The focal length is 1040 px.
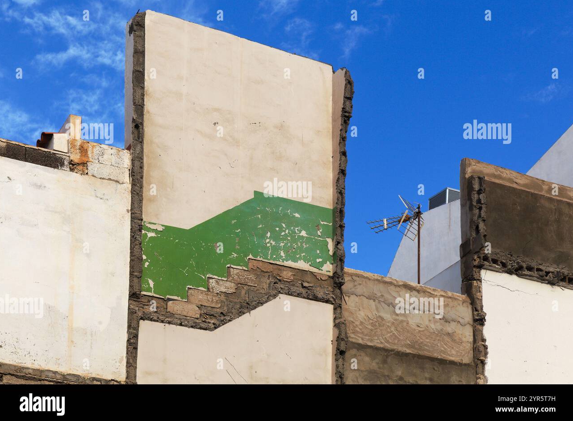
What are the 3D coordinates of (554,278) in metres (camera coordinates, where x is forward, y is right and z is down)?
(17.71, 4.57, 1.16)

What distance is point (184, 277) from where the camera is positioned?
14438mm

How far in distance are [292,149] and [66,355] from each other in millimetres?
4862

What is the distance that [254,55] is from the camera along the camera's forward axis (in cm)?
1603

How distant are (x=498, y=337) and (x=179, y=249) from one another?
5.71 metres

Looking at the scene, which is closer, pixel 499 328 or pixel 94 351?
pixel 94 351

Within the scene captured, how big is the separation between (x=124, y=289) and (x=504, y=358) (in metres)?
6.54

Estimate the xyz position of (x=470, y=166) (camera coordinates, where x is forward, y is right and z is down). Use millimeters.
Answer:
(17669, 3121, -754)

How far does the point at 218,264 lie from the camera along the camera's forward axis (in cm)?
1480

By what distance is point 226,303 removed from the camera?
14.7 meters

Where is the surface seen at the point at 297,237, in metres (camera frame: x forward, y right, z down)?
(15.59, 0.16, 0.41)

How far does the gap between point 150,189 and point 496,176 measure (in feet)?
21.0

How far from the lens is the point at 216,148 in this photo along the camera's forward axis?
50.0ft

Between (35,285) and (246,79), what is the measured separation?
4711 mm

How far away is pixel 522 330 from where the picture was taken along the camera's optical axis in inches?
673

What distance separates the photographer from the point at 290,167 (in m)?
15.9

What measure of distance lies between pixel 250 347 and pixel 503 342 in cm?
465

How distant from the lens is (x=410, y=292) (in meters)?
16.7

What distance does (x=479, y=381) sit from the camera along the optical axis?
54.2 feet
